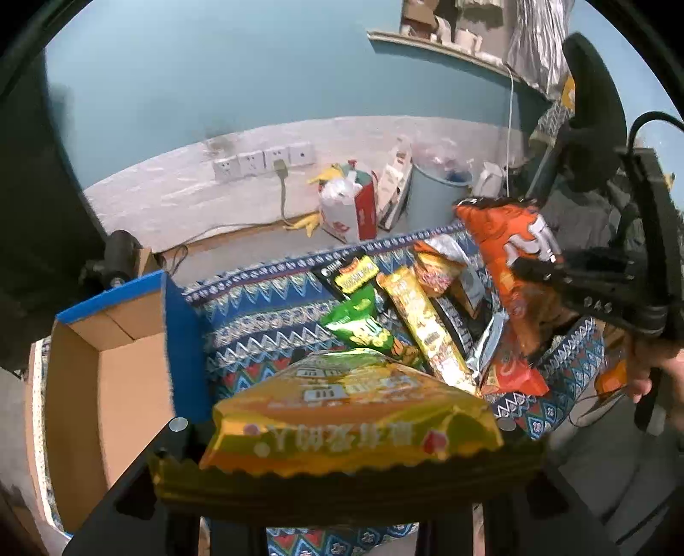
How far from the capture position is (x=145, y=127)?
50.1 cm

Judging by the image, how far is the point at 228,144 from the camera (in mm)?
674

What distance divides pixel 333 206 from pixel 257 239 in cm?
35.7

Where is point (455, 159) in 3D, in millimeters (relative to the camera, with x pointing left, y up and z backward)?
(-394, 443, -762)

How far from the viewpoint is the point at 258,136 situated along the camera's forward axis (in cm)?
69.2

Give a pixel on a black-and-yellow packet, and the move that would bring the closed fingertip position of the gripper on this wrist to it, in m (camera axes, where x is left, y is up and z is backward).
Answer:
(352, 273), offset (-0.018, 0.055, -0.235)

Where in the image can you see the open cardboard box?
[107, 385]

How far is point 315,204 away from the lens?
0.980 meters

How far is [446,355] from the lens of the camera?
28.9 cm

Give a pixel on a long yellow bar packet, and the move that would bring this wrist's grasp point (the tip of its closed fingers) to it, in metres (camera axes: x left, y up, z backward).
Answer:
(421,325), offset (-0.099, -0.010, -0.179)

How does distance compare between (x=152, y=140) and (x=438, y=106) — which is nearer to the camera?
(x=152, y=140)

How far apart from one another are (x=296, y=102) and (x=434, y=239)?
62.5cm

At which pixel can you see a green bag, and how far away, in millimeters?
(363, 327), 285 millimeters

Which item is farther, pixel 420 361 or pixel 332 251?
pixel 332 251

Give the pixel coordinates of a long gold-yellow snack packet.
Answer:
(350, 415)

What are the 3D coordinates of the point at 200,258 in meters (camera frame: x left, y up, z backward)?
(0.531, 0.114, -0.892)

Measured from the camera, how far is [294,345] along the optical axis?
1.053 feet

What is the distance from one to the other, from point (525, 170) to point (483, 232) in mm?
1328

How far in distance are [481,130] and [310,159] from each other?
78.4cm

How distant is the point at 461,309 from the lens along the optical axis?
357mm

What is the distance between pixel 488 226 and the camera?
8.16 inches
